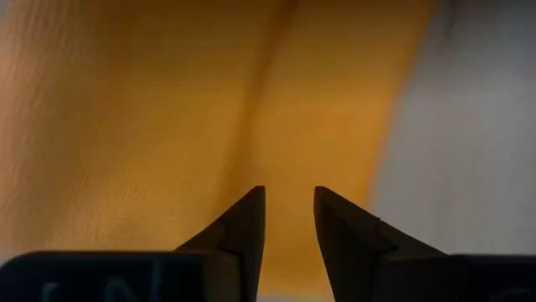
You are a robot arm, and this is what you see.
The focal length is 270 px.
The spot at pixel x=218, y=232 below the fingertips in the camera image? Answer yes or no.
Yes

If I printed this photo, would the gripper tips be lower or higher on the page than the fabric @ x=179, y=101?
Lower

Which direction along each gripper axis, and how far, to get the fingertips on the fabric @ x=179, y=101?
5.8cm to the left, then 3.2cm up, then 4.7cm forward

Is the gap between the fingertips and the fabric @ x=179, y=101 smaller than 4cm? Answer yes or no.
No

